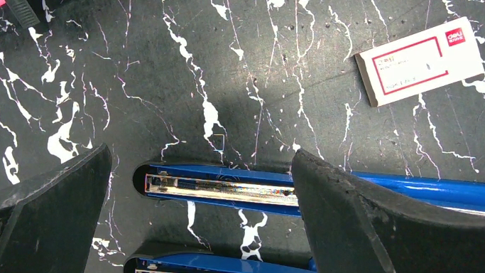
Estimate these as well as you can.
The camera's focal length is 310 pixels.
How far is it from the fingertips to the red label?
18.4 centimetres.

